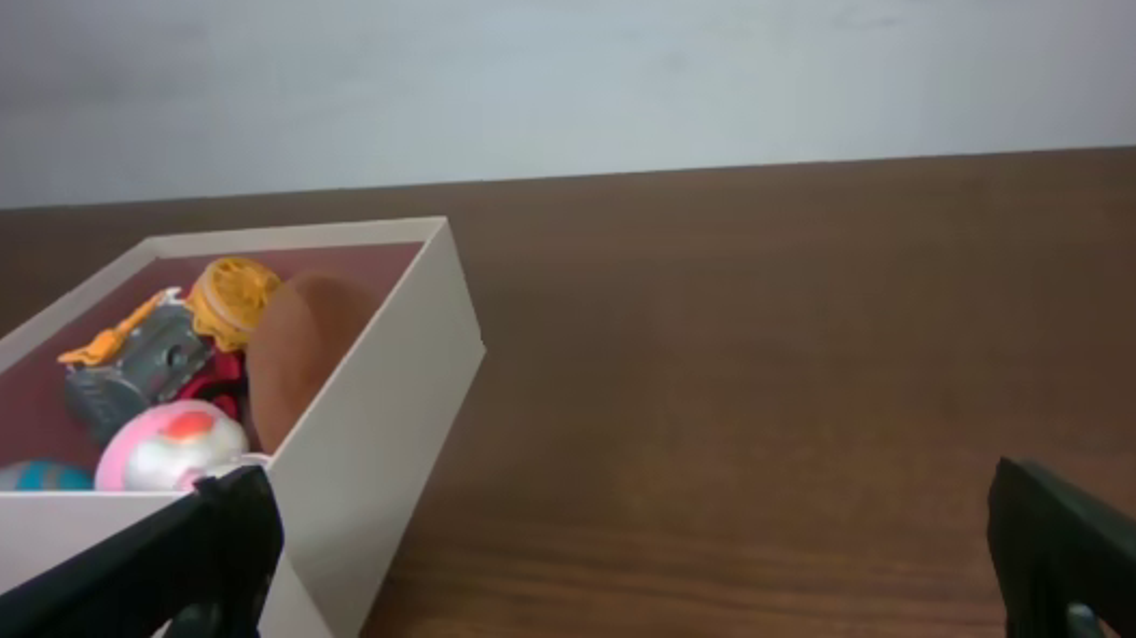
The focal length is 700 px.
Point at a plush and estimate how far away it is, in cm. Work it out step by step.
Location: (322, 307)
Edges: (250, 406), (341, 278)
Apparent size = √((341 − 250)² + (406 − 278)²) = 157 px
True size ≈ 7.1 cm
Depth = focal length × true size / apparent size = 700 × 7.1 / 157 = 31.7 cm
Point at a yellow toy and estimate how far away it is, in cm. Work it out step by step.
Location: (236, 285)
Edges: (208, 334), (250, 261)
Apparent size = √((250 − 208)² + (334 − 261)²) = 84 px
True size ≈ 4.4 cm
Depth = focal length × true size / apparent size = 700 × 4.4 / 84 = 36.7 cm
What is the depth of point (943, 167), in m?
0.57
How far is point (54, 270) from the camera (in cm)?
61.7
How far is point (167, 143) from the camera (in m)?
0.71
